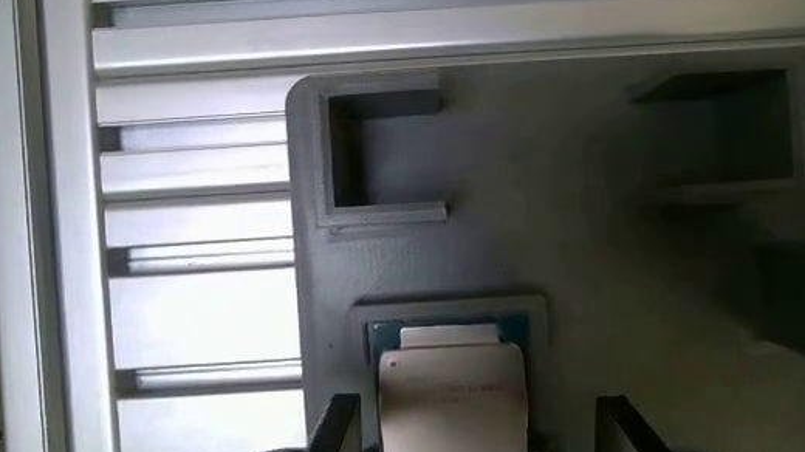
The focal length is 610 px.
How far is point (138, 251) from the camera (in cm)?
19.7
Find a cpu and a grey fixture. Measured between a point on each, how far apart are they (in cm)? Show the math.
Cpu: pixel (449, 409), depth: about 17.4 cm
Grey fixture: pixel (590, 285), depth: about 18.9 cm
Offset in the image plane: about 5.6 cm
Depth offset = 18.9 - 17.4 = 1.5 cm
Total distance = sqrt(offset in the image plane^2 + depth offset^2) = sqrt(5.6^2 + 1.5^2) = 5.8 cm
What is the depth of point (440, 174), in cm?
18.9
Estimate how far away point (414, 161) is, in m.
0.19
